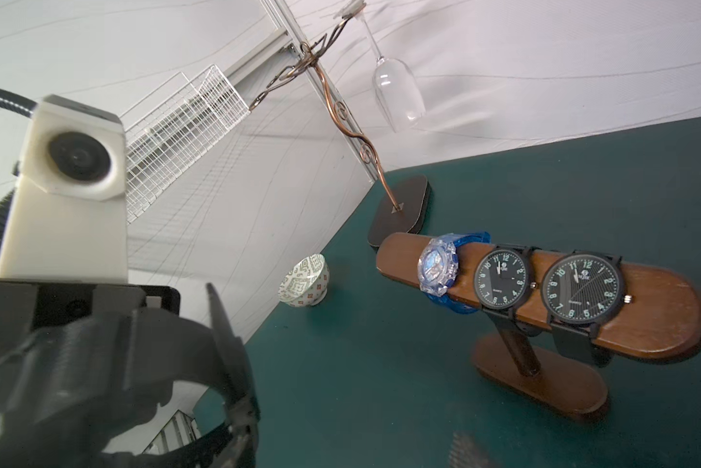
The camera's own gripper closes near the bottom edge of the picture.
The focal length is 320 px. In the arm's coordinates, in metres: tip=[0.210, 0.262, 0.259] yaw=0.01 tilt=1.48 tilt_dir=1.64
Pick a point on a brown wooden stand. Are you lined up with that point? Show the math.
Brown wooden stand: at (553, 379)
Where the gripper would land, going straight down: below the image
Gap right in the image ~ 0.079 m
Gap up in the image ~ 0.149 m
Image right, in the arm's axes = (cos(yaw), sin(yaw)) = (cos(0.01), sin(0.01)) = (1.000, 0.010)
Image up, in the arm's axes = (-sin(yaw), cos(yaw)) = (-0.010, 1.000)
Move = gap right * image right + gap up * image up = 0.079 * (1.000, 0.010) + 0.149 * (-0.010, 1.000) = (0.078, 0.150) m
Target = tip + move = (0.210, 0.262) + (0.078, 0.150) = (0.288, 0.412) m
Distance to move = sqrt(0.078**2 + 0.150**2) = 0.169 m
Lined up (within 0.02 m)? 0.169 >= 0.02, so no
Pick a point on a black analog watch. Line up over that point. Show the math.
Black analog watch: at (585, 296)
Where the gripper would land, going straight down: below the image
Gap right in the image ~ 0.102 m
Gap up in the image ~ 0.091 m
Image right, in the arm's axes = (cos(yaw), sin(yaw)) = (cos(0.01), sin(0.01)) = (1.000, 0.010)
Image up, in the arm's axes = (-sin(yaw), cos(yaw)) = (-0.010, 1.000)
Move = gap right * image right + gap up * image up = 0.102 * (1.000, 0.010) + 0.091 * (-0.010, 1.000) = (0.101, 0.092) m
Target = tip + move = (0.210, 0.262) + (0.101, 0.092) = (0.311, 0.354) m
Distance to move = sqrt(0.101**2 + 0.092**2) = 0.137 m
Already lined up (within 0.02 m)? 0.137 >= 0.02, so no
